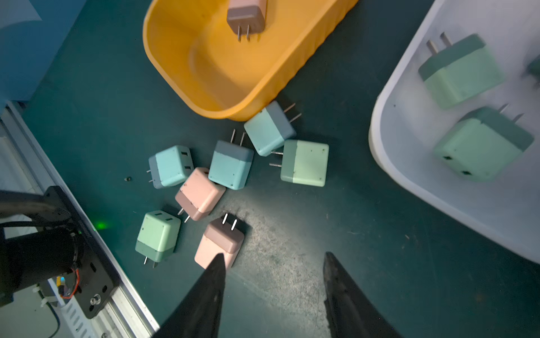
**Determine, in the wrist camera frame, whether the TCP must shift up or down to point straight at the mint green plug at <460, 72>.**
up

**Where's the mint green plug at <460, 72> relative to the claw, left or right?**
right

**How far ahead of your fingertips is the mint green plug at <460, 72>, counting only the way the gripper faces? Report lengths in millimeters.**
116

